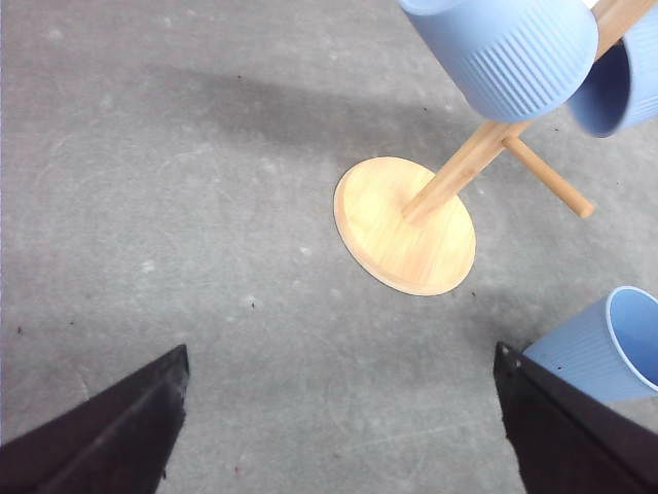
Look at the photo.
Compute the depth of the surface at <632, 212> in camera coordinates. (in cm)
63.8 centimeters.
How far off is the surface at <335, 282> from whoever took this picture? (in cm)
39.5 centimeters.
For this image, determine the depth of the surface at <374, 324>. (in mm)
389 millimeters.
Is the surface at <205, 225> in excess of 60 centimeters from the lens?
No.
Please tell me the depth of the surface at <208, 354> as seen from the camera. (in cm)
32.5 centimeters.
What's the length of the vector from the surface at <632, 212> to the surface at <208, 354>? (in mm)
592 millimeters.
